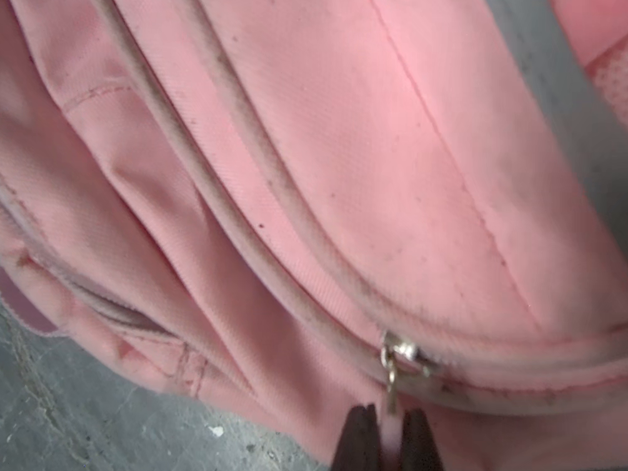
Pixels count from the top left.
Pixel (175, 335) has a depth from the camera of fifteen centimetres.
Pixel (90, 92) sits fourteen centimetres from the camera.
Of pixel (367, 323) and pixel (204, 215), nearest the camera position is pixel (367, 323).
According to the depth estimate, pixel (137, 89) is twelve centimetres from the camera.
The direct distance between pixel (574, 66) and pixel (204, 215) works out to ten centimetres.
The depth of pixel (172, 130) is eleven centimetres.
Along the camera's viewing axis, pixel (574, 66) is six centimetres out.
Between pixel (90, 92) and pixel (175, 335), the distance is eight centimetres.
